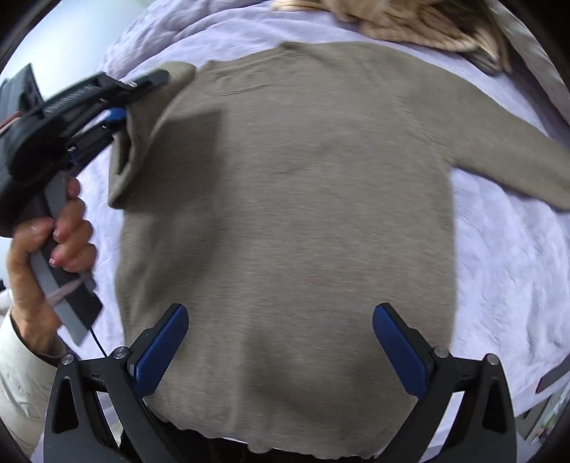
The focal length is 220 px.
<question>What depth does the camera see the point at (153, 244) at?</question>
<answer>25.5 centimeters</answer>
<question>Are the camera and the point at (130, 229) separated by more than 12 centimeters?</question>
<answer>yes</answer>
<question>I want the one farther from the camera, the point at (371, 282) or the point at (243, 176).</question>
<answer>the point at (243, 176)</answer>
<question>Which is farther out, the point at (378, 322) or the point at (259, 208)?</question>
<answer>the point at (259, 208)</answer>
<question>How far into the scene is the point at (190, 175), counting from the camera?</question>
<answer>24.6 centimeters</answer>
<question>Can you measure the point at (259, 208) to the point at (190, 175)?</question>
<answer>10.6 centimeters</answer>
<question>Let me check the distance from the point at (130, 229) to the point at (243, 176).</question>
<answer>20.1 centimeters</answer>
